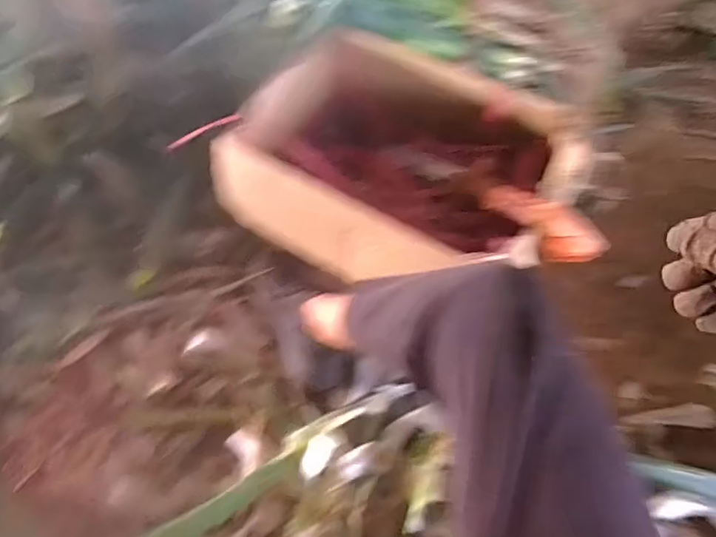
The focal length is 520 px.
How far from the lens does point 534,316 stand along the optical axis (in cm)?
39.2

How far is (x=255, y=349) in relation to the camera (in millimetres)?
841

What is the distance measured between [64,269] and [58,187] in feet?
0.550

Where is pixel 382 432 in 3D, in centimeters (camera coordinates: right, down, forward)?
(3.3, 22.5, 71.4)

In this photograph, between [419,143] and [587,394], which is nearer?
[587,394]

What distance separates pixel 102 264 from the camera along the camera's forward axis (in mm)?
868

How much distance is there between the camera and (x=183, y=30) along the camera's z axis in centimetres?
95.4

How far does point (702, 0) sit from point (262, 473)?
154.0 cm

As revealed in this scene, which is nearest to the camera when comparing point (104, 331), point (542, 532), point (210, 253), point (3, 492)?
point (542, 532)

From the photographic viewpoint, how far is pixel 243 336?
84.8cm

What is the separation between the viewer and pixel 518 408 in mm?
380

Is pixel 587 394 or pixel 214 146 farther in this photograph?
pixel 214 146

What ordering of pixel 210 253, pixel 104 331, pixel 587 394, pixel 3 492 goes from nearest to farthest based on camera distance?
pixel 587 394, pixel 3 492, pixel 104 331, pixel 210 253

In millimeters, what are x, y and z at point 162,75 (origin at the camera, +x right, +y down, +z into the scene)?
(-373, -368, 990)

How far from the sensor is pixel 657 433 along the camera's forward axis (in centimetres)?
70.5

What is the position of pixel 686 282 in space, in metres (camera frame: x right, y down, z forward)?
(0.224, 0.010, 0.353)

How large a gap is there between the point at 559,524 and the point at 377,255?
387mm

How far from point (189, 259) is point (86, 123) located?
1.165 feet

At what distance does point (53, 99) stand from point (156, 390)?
610 millimetres

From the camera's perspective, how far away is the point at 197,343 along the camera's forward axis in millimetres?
822

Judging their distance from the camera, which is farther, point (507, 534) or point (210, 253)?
point (210, 253)

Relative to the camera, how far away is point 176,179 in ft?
3.045

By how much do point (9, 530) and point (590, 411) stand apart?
74.6 centimetres
